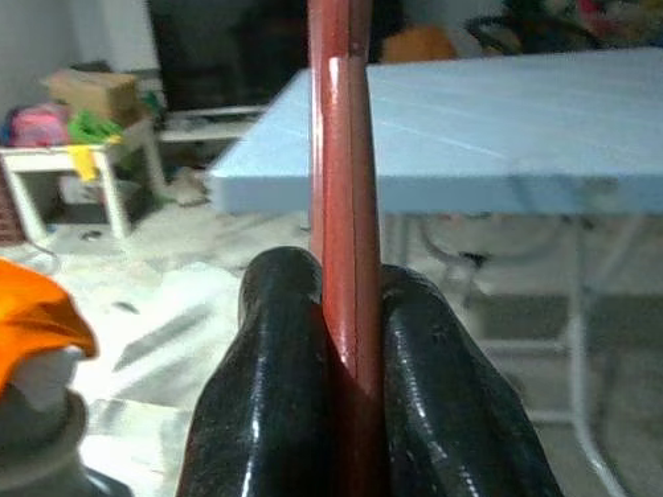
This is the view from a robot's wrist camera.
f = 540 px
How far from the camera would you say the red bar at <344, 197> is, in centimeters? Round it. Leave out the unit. 8
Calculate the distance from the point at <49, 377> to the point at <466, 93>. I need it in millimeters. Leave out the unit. 719
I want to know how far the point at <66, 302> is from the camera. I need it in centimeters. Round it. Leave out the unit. 62
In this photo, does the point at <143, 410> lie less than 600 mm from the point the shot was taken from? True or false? false
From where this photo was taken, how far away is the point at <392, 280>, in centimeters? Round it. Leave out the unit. 8
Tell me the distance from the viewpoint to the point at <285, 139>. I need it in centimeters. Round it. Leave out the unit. 67
